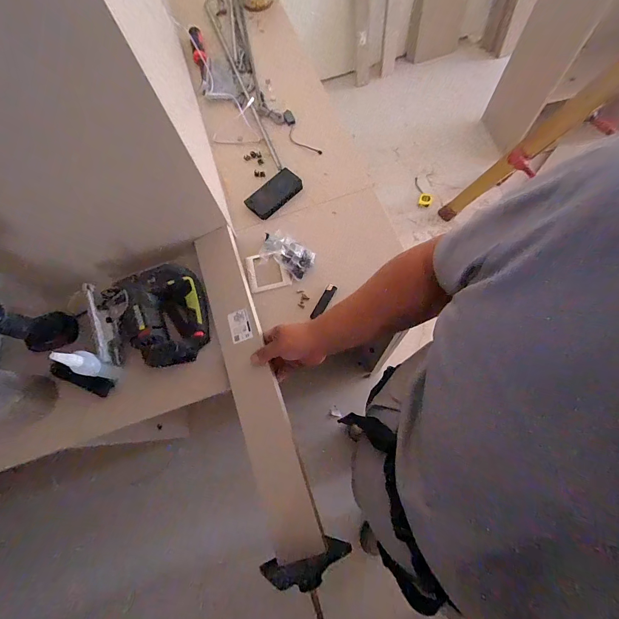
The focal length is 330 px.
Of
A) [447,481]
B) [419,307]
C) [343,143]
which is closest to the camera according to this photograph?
[447,481]

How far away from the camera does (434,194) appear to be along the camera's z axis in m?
1.979

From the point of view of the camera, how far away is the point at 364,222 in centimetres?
76.6

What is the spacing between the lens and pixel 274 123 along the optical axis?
86.1cm

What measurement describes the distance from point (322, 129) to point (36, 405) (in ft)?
7.892

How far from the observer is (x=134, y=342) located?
0.635 meters

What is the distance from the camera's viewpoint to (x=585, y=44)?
1.640 m

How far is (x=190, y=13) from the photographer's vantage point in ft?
3.533

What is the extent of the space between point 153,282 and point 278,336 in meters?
0.283

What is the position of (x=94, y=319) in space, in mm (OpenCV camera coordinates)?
(-420, 19, 635)

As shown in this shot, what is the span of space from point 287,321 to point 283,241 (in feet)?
0.543

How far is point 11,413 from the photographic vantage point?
1.956 feet

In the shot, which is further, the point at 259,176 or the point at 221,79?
the point at 221,79

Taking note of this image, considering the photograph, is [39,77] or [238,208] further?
[238,208]

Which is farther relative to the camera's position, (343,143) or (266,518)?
(343,143)

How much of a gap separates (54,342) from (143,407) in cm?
22.7

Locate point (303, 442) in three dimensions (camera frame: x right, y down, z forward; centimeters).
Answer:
(-1.1, 23.5, 57.5)

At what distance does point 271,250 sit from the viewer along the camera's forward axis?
684 mm

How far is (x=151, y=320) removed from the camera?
24.86 inches

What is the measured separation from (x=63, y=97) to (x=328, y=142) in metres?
1.938

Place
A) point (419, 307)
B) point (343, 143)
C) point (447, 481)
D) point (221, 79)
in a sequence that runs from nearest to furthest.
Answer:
point (447, 481), point (419, 307), point (221, 79), point (343, 143)

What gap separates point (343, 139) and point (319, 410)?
1.981 meters

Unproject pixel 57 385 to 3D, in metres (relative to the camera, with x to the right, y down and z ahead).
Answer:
(-0.517, 0.156, 0.668)
